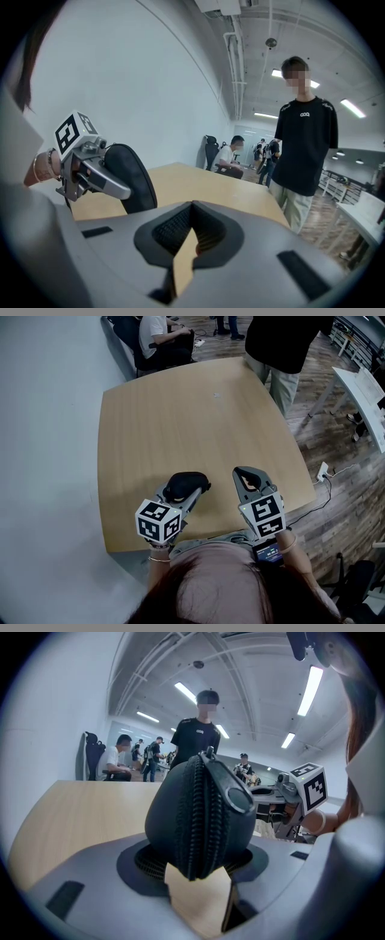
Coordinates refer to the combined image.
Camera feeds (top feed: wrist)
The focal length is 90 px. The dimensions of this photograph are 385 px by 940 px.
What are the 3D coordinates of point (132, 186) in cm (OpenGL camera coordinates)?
(-10.8, -5.8, -14.1)

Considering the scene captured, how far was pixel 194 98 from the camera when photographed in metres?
1.152

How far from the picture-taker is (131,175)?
143mm

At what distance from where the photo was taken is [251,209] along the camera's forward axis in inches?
15.51

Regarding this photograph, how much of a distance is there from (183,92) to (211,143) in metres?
1.069

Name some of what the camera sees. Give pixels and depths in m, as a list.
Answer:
- case [137, 181]: 0.148 m

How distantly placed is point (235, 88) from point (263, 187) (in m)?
2.649

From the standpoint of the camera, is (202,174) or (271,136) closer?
(202,174)

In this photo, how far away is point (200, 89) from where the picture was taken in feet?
4.020

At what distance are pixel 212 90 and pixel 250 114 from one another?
3.761 meters

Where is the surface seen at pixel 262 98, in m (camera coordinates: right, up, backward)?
(2.779, 2.221, -2.822)

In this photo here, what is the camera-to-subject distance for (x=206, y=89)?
140.2 centimetres

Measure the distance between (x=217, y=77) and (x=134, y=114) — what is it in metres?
2.158

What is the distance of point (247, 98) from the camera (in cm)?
314.6

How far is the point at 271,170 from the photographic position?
5.816ft

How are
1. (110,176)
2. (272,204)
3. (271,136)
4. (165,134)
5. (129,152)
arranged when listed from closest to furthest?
(110,176)
(129,152)
(272,204)
(165,134)
(271,136)

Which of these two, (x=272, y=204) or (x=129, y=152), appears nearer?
(x=129, y=152)
